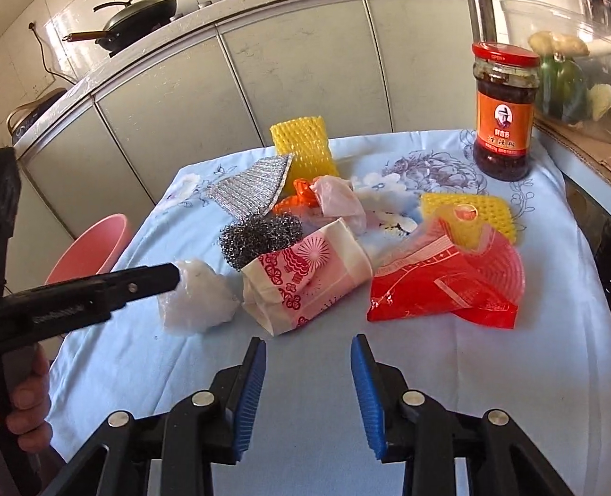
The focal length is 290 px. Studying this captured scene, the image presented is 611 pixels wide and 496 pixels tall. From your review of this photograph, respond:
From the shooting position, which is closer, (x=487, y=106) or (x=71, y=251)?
(x=487, y=106)

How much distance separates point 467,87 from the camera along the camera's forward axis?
754mm

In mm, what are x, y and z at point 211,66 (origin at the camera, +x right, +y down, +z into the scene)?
(-242, -478, 624)

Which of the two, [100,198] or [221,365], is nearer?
[221,365]

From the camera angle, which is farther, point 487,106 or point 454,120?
point 454,120

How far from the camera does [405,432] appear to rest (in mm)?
63

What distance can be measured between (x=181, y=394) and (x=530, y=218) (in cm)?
32.1

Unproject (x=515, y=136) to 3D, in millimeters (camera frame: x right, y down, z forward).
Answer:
(193, -108, 203)

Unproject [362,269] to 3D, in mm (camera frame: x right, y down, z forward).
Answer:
(39, 15, 197)

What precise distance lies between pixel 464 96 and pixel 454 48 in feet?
0.572

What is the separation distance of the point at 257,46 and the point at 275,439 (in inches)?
31.39

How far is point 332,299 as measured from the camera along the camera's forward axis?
7.72 inches

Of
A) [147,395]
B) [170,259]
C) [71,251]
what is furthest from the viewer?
[71,251]

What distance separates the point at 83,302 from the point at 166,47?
755 mm

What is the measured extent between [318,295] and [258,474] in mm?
122

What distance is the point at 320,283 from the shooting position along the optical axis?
7.54 inches

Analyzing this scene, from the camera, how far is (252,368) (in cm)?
9.4

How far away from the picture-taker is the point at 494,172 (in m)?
0.243

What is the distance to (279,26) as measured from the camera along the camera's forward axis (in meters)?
0.586

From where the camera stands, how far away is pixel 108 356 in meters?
0.218

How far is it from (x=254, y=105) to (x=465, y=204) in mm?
680

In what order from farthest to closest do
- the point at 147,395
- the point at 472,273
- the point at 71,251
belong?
the point at 71,251, the point at 147,395, the point at 472,273

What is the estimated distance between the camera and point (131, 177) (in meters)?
0.767
